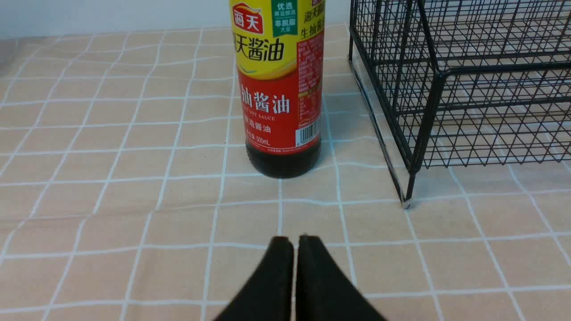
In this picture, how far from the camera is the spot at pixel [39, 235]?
~295 mm
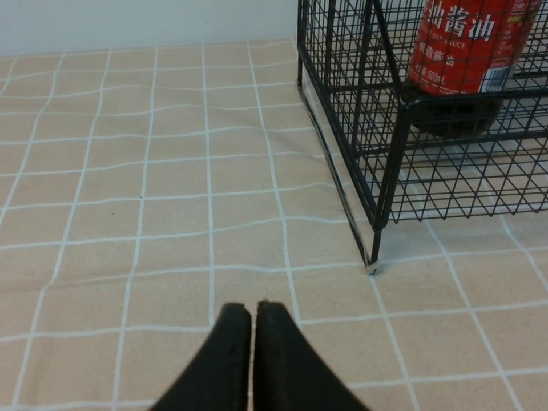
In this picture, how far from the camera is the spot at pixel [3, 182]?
~375 mm
